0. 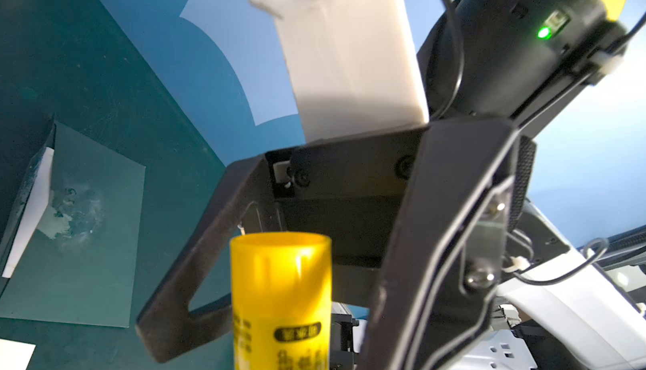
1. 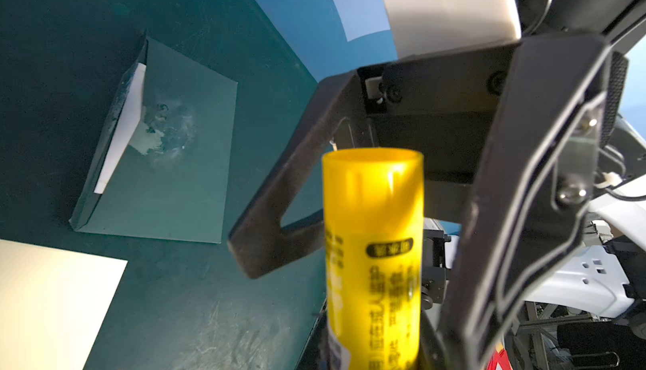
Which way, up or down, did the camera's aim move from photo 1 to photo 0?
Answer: up
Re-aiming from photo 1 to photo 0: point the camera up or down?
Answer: up
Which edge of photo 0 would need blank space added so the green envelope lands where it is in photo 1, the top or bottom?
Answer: bottom
